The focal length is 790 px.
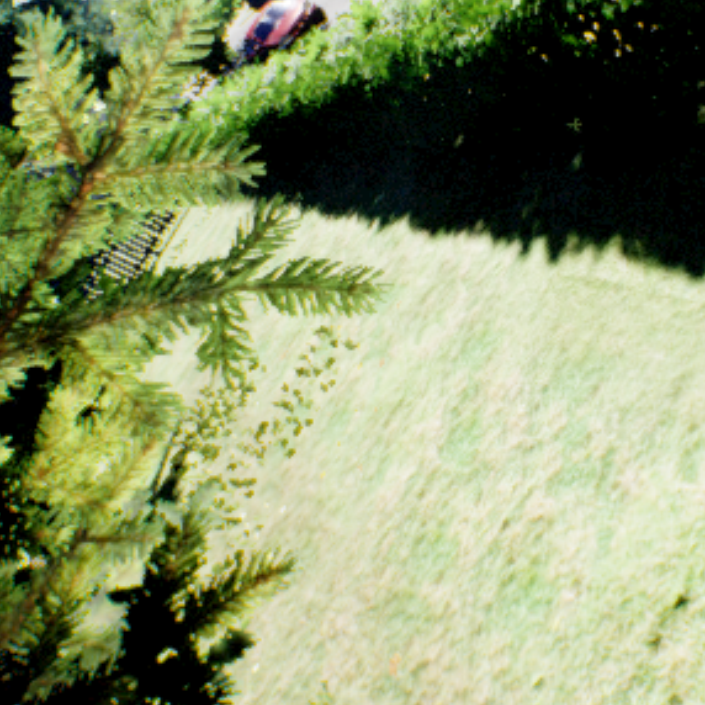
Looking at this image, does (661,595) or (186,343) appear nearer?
(661,595)

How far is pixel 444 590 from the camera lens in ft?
19.0

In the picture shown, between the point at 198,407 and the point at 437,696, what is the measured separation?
30.7 feet

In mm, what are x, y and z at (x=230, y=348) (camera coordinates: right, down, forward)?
(-430, -33, 3126)

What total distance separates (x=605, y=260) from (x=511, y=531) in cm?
209

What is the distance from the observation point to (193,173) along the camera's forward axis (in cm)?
312

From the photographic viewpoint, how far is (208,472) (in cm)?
1174

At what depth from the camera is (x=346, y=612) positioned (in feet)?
22.5

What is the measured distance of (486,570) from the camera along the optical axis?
547 cm

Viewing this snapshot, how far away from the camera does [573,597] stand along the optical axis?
4.65 meters

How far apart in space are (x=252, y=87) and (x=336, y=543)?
1015 centimetres

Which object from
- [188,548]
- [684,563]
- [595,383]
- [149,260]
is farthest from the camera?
[149,260]

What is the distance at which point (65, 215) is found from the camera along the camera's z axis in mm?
3073

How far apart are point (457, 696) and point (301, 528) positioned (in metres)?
3.36

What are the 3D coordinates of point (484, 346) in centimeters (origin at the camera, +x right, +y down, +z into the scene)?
(117, -7, 679)

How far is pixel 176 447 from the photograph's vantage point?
14116 millimetres

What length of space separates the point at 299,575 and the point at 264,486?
198 cm

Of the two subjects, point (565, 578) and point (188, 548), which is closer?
point (188, 548)

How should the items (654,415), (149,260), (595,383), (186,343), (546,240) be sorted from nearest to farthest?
(654,415) < (595,383) < (546,240) < (186,343) < (149,260)

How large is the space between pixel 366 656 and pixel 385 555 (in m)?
0.74

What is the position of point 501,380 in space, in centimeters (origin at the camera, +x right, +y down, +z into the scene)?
(122, 21, 631)

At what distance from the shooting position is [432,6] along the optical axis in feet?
22.6

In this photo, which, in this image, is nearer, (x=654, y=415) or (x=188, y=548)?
(x=188, y=548)
